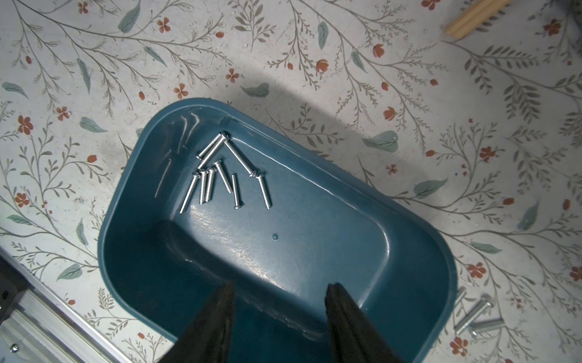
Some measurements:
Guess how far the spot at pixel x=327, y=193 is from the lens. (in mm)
Around 202 millimetres.
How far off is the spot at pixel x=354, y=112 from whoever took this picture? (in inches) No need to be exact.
Around 8 inches.
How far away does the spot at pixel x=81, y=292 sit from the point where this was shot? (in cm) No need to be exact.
Around 23 centimetres.
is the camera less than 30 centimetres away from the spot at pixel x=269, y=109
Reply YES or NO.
YES.
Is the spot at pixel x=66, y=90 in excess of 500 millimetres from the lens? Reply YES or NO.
NO.
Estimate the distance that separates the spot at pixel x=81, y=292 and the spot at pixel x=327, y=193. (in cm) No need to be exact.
Around 29 centimetres.
